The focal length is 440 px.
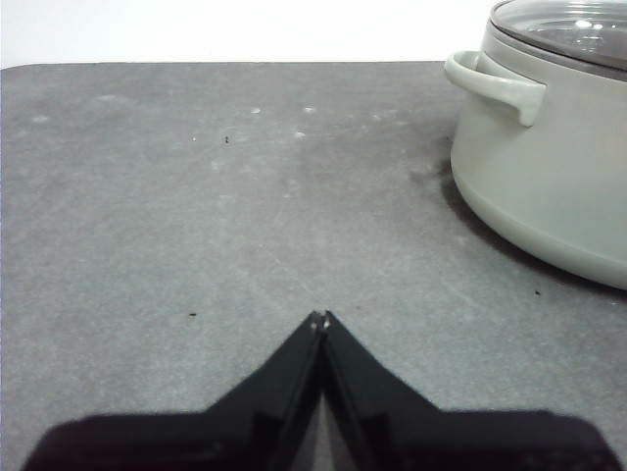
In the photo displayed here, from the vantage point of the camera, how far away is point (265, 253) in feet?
1.03

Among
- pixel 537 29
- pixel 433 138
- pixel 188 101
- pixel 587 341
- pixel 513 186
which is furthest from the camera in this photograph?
pixel 188 101

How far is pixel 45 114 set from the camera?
1.644 ft

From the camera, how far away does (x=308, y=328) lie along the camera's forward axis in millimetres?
115

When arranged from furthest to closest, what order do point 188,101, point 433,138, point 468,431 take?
point 188,101
point 433,138
point 468,431

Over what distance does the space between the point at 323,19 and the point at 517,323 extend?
1.839ft

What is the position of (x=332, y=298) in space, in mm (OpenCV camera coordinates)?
(7, 40, 280)

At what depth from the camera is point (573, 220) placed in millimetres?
261

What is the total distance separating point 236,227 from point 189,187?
0.07 meters

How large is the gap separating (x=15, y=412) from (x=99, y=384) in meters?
0.04

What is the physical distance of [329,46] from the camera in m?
0.69

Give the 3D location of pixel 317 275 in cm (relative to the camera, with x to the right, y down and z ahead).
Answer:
(-0.2, 2.6, 29.8)

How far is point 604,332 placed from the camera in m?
0.27

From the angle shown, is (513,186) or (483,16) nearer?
(513,186)

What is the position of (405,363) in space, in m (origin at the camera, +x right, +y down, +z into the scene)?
(0.046, 0.069, 0.243)

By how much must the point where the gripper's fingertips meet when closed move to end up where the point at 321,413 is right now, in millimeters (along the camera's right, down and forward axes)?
(-1, 58, 97)

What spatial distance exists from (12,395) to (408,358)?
20.3 centimetres

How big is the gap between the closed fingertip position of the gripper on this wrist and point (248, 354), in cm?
13.3

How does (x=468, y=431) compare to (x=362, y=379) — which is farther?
(x=362, y=379)

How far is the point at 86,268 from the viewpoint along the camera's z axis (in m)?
0.30

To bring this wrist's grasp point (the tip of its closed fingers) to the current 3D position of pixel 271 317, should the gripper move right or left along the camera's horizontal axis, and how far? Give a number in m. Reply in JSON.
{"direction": "left", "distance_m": 0.030}

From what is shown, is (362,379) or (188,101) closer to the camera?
(362,379)

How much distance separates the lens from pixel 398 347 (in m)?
0.25

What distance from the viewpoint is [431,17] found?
684 millimetres

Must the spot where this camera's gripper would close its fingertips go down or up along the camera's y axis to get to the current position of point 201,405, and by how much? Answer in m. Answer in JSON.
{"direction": "down", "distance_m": 0.054}

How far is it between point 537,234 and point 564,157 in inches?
2.05

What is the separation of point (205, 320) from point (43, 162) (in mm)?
265
